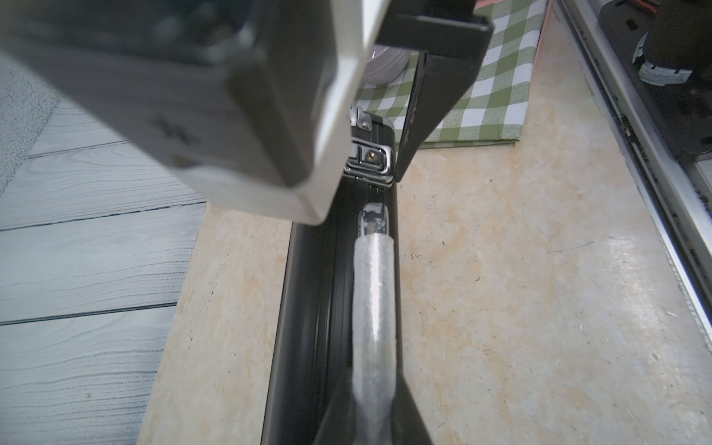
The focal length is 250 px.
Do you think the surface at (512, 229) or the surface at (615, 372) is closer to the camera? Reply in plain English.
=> The surface at (615, 372) is closer.
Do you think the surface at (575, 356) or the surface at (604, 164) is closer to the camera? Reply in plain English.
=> The surface at (575, 356) is closer.
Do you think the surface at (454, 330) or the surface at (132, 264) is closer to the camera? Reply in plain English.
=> The surface at (454, 330) is closer.
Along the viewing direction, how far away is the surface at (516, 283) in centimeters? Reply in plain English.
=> The depth is 23.5 centimetres.
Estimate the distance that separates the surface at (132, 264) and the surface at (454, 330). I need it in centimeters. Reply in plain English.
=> Roughly 56.6 centimetres.
